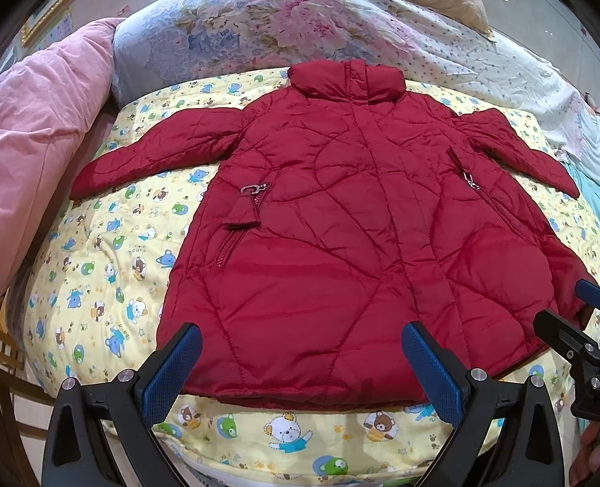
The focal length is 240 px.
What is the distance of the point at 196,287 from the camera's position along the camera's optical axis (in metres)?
0.214

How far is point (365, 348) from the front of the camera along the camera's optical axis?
0.542 feet

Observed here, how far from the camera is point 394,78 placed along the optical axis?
476 millimetres

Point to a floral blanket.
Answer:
(258, 32)

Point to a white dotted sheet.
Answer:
[495,64]

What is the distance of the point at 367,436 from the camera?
0.151 meters

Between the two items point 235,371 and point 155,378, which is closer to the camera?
point 155,378

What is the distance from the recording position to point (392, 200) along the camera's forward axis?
30.4 centimetres

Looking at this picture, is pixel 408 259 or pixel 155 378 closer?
pixel 155 378

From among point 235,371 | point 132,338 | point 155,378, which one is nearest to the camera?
point 155,378

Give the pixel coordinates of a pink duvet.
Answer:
[35, 142]

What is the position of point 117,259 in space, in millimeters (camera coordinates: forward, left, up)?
(286, 272, -22)

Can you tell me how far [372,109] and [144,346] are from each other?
62.0 cm

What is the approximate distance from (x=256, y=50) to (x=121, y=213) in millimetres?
536

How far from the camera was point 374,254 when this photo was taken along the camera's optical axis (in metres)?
0.253

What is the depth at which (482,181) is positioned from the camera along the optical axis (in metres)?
0.319

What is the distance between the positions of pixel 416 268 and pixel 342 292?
0.328ft

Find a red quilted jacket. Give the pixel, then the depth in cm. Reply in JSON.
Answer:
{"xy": [337, 229], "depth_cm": 27.3}

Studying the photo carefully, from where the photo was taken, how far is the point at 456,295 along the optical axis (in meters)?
0.206

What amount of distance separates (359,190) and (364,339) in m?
0.206

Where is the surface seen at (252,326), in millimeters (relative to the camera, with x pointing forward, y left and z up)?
(175, 36, -63)

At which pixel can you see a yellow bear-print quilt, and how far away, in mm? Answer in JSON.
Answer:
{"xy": [101, 292], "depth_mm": 268}
